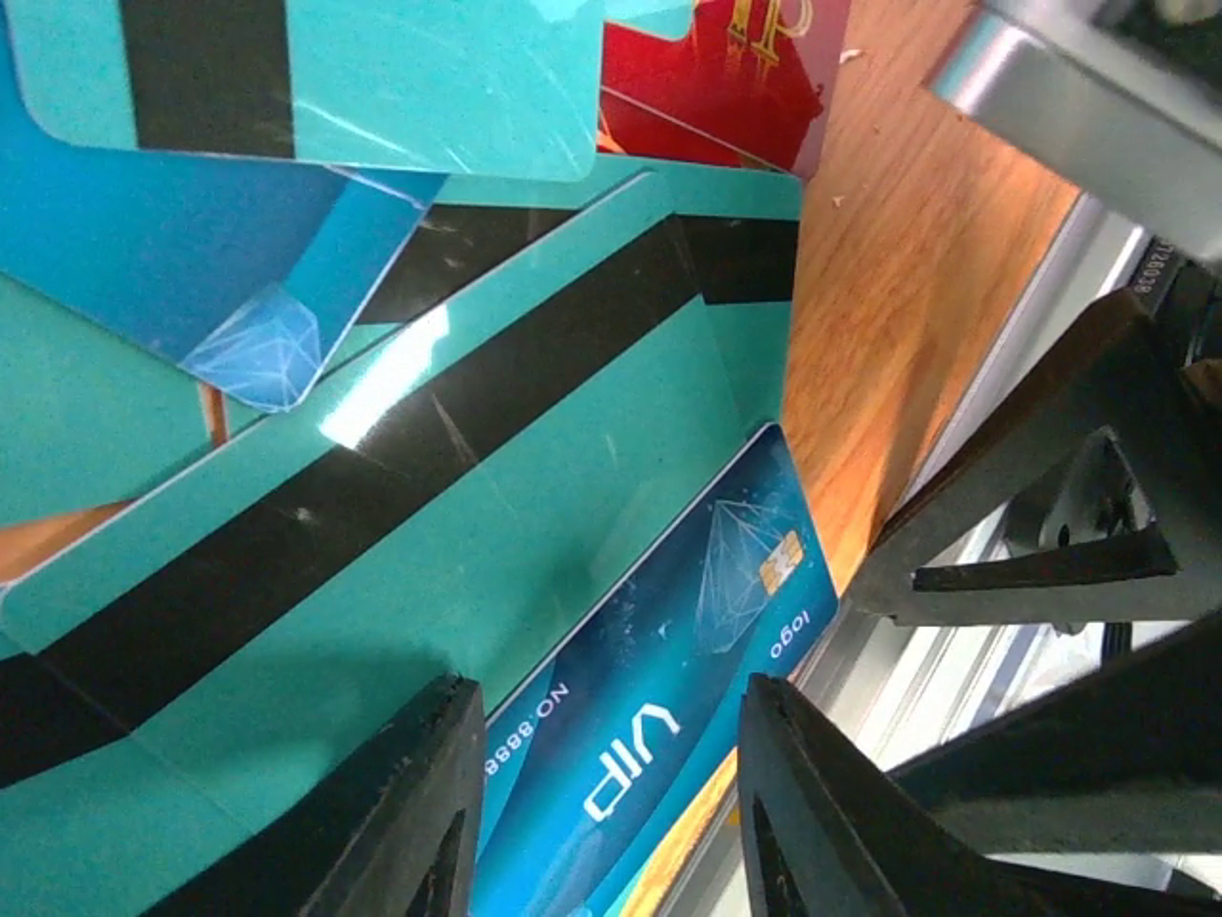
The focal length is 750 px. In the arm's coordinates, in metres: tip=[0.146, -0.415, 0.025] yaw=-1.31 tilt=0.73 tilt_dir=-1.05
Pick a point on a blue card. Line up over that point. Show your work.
Blue card: pixel (482, 86)
Spot straight below the gripper: (546, 671)
Error right in the picture ≈ -0.009 m
Error up in the picture ≈ 0.074 m
Picture right, in the arm's axes = (cos(yaw), sin(yaw)) = (cos(-1.31), sin(-1.31)) = (0.258, -0.966)
Picture up, in the arm's axes = (-sin(yaw), cos(yaw)) = (0.966, 0.258)
Move = error right × picture right + error up × picture up = -0.009 × (0.258, -0.966) + 0.074 × (0.966, 0.258) = (0.069, 0.028) m
Goal = tip + move = (0.146, -0.415) + (0.069, 0.028) = (0.215, -0.387) m
Distance to move = √(0.069² + 0.028²) = 0.074 m
Lined up already (within 0.02 m)? 0.074 ≥ 0.02, so no
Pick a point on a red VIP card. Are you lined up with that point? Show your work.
Red VIP card: pixel (749, 77)
Spot straight below the gripper: (546, 671)
Error right in the picture ≈ 0.035 m
Error up in the picture ≈ 0.081 m
Picture right, in the arm's axes = (cos(yaw), sin(yaw)) = (cos(-1.31), sin(-1.31)) = (0.258, -0.966)
Picture up, in the arm's axes = (-sin(yaw), cos(yaw)) = (0.966, 0.258)
Move = error right × picture right + error up × picture up = 0.035 × (0.258, -0.966) + 0.081 × (0.966, 0.258) = (0.087, -0.013) m
Goal = tip + move = (0.146, -0.415) + (0.087, -0.013) = (0.233, -0.428) m
Distance to move = √(0.087² + (-0.013)²) = 0.088 m
Lined up (within 0.02 m)? 0.088 ≥ 0.02, so no
